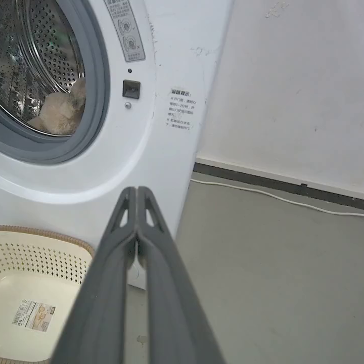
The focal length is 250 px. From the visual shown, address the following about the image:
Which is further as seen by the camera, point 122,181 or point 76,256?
point 76,256

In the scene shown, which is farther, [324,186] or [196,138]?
[324,186]

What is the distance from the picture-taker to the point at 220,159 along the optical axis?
3.115 feet

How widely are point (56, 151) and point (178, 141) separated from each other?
0.215 m

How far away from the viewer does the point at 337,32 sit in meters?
0.679

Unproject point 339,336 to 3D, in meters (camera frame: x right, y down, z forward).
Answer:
(0.350, 0.347, 0.621)

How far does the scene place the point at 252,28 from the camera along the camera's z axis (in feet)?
2.269

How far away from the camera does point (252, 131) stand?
0.867 metres

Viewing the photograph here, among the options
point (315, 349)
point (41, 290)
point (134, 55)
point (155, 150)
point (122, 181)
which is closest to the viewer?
point (134, 55)

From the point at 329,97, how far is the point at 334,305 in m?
0.550

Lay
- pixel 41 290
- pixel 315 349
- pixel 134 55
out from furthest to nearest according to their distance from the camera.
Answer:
1. pixel 315 349
2. pixel 41 290
3. pixel 134 55

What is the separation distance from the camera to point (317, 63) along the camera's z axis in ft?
2.382

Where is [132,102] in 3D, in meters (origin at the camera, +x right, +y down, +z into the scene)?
(-0.064, -0.105, 0.318)

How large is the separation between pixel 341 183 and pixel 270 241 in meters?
0.339

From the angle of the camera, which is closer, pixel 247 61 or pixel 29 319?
pixel 29 319

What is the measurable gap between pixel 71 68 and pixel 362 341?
934 mm

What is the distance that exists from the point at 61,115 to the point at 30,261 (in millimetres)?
352

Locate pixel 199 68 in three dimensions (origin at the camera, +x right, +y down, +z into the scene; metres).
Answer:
(0.017, -0.119, 0.266)

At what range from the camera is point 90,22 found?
0.266 metres

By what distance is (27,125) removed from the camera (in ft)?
1.568

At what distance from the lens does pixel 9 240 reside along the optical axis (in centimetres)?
49.1

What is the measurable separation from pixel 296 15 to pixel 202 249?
649mm

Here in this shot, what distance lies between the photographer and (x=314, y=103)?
2.590 ft
